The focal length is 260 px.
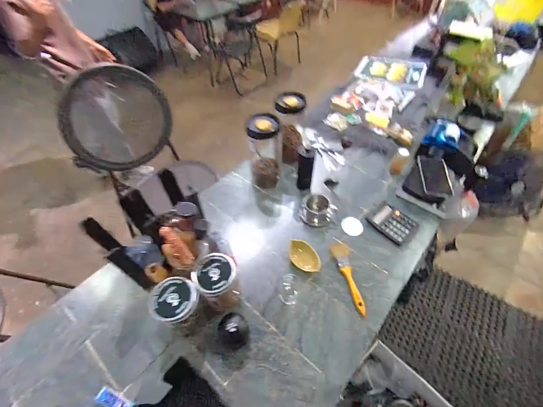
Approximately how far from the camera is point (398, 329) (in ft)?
5.01

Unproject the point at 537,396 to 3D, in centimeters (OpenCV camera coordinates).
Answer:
(131.5, 95.3, 129.5)

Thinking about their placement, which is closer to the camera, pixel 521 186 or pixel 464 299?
pixel 464 299

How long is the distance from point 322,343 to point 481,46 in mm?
1148

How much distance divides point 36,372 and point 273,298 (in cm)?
53.3

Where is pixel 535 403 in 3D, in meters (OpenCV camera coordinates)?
(1.292, 0.978, 1.281)

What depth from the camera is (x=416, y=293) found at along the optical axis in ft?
5.27

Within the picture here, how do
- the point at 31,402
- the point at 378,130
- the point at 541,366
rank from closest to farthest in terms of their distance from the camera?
the point at 31,402 < the point at 378,130 < the point at 541,366

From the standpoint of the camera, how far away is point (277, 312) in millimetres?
629

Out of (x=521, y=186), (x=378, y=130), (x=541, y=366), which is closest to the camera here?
(x=378, y=130)

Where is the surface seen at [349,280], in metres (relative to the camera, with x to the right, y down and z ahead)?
(0.201, 0.197, 0.674)

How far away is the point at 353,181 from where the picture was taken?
91.1 cm

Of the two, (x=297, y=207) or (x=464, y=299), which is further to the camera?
(x=464, y=299)

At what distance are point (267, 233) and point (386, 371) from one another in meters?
0.64

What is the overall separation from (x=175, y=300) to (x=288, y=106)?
25.15 inches

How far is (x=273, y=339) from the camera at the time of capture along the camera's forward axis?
0.59m

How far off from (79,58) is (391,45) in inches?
76.88

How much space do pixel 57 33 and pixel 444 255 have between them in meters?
2.94

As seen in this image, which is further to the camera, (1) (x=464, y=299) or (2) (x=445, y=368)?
(1) (x=464, y=299)

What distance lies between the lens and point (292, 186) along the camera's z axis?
87.1 centimetres

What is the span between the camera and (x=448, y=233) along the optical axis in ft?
6.06

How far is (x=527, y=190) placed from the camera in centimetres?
197.9

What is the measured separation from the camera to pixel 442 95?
111.8 centimetres
